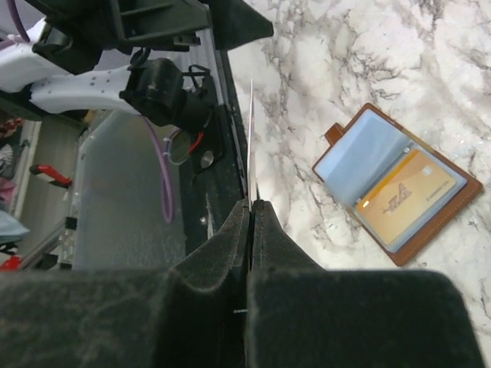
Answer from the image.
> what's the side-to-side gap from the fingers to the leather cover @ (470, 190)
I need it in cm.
17.9 right
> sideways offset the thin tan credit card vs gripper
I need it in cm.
14.6 right
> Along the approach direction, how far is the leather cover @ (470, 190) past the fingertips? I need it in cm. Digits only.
9.3
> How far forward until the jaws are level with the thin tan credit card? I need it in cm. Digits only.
11.8
